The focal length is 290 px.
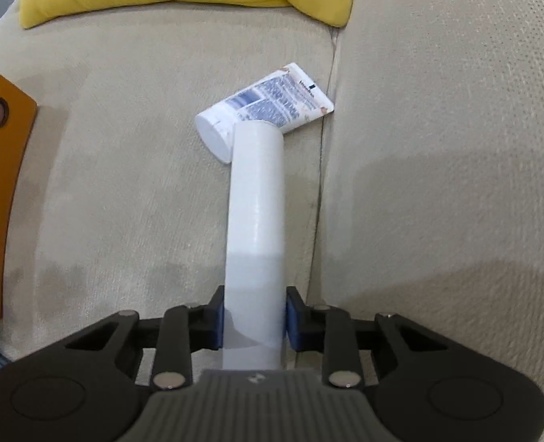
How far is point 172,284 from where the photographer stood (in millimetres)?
200

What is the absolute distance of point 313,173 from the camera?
22.1 centimetres

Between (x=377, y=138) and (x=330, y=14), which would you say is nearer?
(x=377, y=138)

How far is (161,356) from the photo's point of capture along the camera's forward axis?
65mm

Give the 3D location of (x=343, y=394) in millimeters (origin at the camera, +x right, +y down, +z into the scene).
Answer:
(15, 35, 52)

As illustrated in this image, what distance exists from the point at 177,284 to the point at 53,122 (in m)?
0.202

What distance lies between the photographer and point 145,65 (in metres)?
0.239

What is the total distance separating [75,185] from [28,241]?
0.070m

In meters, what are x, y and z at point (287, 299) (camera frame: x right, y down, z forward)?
(0.007, 0.033, 0.125)

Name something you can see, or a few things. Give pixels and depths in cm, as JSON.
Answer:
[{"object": "long white box", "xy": [257, 209], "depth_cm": 13.3}, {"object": "beige sofa seat", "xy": [135, 152], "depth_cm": 22.0}, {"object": "white cream tube", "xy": [267, 107], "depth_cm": 19.7}]

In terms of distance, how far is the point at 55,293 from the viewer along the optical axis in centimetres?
19.2

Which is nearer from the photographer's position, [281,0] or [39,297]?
[39,297]

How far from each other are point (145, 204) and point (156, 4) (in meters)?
0.242

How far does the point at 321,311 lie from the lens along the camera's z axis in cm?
10.0

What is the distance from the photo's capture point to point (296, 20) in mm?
260

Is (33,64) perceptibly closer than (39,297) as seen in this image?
No

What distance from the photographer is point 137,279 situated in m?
0.200

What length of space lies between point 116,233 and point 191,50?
0.587 feet
